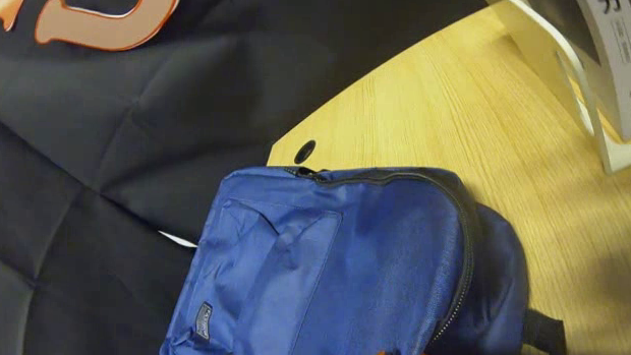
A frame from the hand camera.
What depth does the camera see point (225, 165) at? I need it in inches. Point (225, 165) sits about 31.7 in away.
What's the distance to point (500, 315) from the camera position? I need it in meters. Point (500, 315) sits about 0.158 m away.
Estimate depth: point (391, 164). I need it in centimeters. Looks like 40.9 cm.
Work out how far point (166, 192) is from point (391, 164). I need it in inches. My estimate is 24.4 in.
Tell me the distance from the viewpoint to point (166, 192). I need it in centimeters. Point (166, 192) sits about 78.6 cm away.
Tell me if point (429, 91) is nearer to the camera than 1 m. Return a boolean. True
